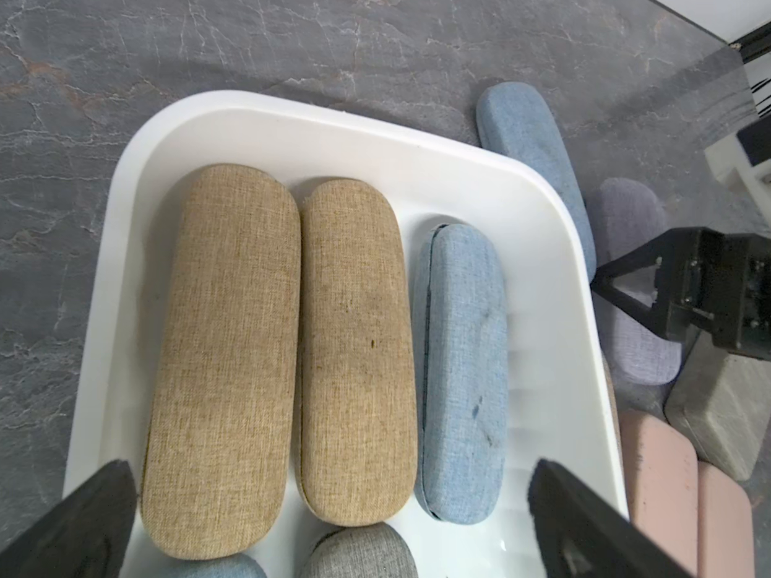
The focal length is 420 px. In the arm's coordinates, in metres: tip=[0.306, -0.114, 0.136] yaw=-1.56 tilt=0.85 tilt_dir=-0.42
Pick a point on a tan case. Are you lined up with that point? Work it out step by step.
Tan case: at (219, 354)
Going straight down, the gripper lands at: (241, 428)
Gap right in the picture: about -0.012 m
Gap up in the picture: about 0.027 m
Picture right, in the arm's axes = (cos(yaw), sin(yaw)) = (cos(-1.56), sin(-1.56)) = (0.011, -1.000)
Picture up, in the arm's axes = (-sin(yaw), cos(yaw)) = (1.000, 0.011)
Move = gap right * picture right + gap up * picture up = -0.012 * (0.011, -1.000) + 0.027 * (1.000, 0.011) = (0.027, 0.012) m
Target = tip + move = (0.306, -0.114) + (0.027, 0.012) = (0.333, -0.102) m
Distance to move = sqrt(0.027^2 + 0.012^2) = 0.030 m
Lined up (within 0.02 m)? 0.030 >= 0.02, so no
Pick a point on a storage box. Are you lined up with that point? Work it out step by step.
Storage box: at (562, 250)
Going straight down, the gripper lands at: (241, 428)
Gap right in the picture: about 0.177 m
Gap up in the picture: about 0.084 m
Picture right, in the arm's axes = (cos(yaw), sin(yaw)) = (cos(-1.56), sin(-1.56)) = (0.011, -1.000)
Picture up, in the arm's axes = (-sin(yaw), cos(yaw)) = (1.000, 0.011)
Move = gap right * picture right + gap up * picture up = 0.177 * (0.011, -1.000) + 0.084 * (1.000, 0.011) = (0.086, -0.176) m
Target = tip + move = (0.306, -0.114) + (0.086, -0.176) = (0.392, -0.290) m
Distance to move = sqrt(0.086^2 + (-0.176)^2) = 0.196 m
Lined up (within 0.02 m)? 0.196 >= 0.02, so no
